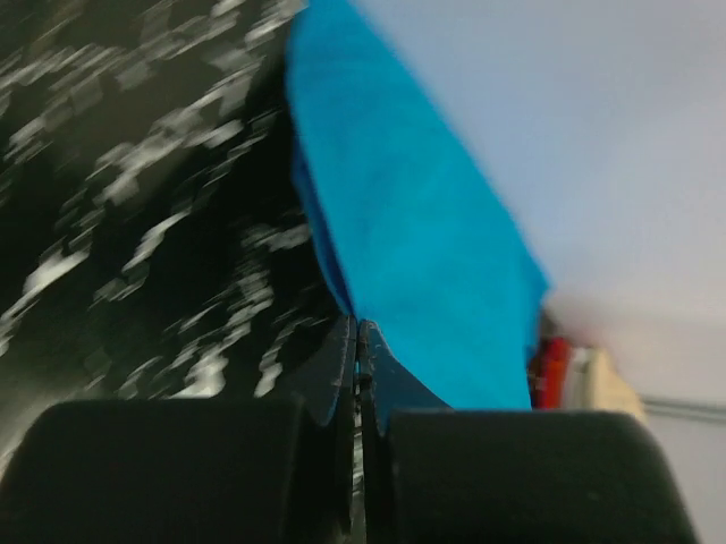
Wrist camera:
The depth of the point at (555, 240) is 663 millimeters.
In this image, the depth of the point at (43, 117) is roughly 266 millimeters.
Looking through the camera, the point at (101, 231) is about 286 millimeters away.
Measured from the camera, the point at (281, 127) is 398 millimeters away.
